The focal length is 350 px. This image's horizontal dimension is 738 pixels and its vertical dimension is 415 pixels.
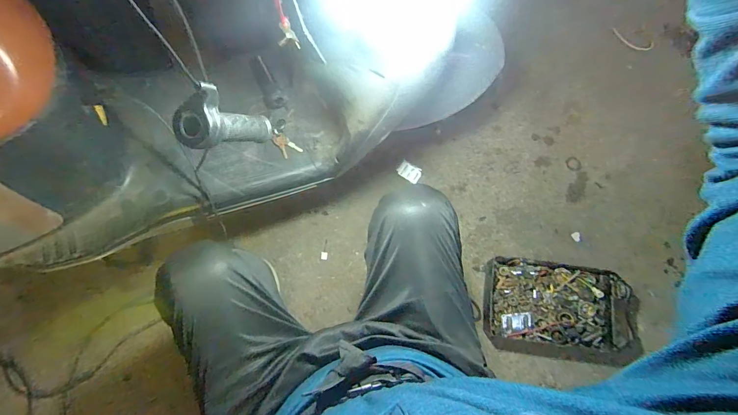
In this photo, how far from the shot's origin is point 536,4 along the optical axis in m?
1.096

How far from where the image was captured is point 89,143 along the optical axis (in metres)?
0.612

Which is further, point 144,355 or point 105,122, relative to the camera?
point 144,355

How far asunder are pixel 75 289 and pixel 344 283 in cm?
75.1

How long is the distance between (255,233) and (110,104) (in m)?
0.477

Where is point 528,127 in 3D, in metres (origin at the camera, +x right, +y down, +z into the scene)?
(0.499, -0.249, 1.100)

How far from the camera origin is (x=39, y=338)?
0.960m

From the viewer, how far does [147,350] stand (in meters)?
0.995

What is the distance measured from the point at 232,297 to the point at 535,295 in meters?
0.783

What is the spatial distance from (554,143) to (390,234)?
31.00 inches

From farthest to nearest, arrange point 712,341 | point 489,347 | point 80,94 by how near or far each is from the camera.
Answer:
point 489,347, point 80,94, point 712,341

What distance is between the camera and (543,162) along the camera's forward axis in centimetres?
106.4

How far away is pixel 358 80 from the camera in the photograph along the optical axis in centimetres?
55.4

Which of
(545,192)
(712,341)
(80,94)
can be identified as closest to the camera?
(712,341)

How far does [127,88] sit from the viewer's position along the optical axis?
64.0cm

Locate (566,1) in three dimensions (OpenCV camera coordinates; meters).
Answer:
(0.581, -0.606, 1.034)

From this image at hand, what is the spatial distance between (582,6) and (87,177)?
4.223 feet

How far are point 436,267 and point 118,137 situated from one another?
0.632 metres

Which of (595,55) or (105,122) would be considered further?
(595,55)

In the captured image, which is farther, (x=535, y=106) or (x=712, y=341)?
(x=535, y=106)

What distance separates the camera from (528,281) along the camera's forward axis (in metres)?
0.950

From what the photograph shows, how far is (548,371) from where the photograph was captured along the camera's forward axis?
914 mm

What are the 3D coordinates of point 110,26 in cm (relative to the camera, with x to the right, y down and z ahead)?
(-43.3, -30.3, 58.9)
